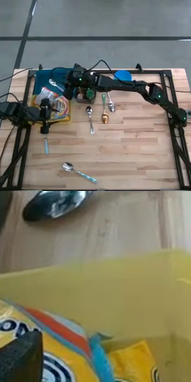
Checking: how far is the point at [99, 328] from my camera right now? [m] 0.213 m.
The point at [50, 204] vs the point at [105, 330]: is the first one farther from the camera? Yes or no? Yes.
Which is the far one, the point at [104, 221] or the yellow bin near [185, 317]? The point at [104, 221].
